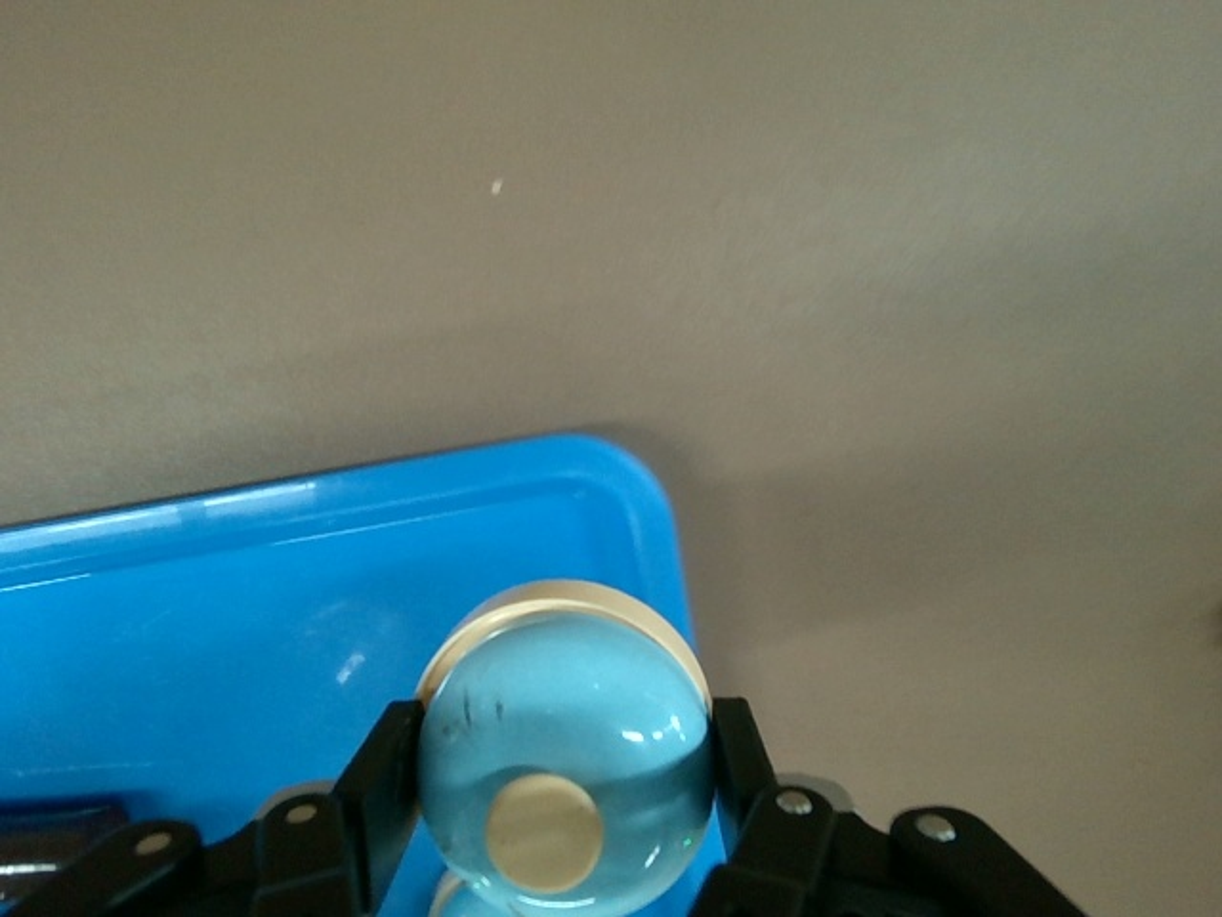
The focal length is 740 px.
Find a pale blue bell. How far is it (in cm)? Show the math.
Pixel: (564, 765)
Edge pixels: (419, 748), (711, 748)
Apparent size = 711 - 419 = 292 px
True size: about 5.6 cm
Depth = focal length * true size / apparent size = 740 * 5.6 / 292 = 14.2 cm
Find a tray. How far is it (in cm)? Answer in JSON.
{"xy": [193, 612], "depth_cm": 27.8}
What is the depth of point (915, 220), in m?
0.268
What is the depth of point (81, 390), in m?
0.269
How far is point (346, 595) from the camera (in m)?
0.279
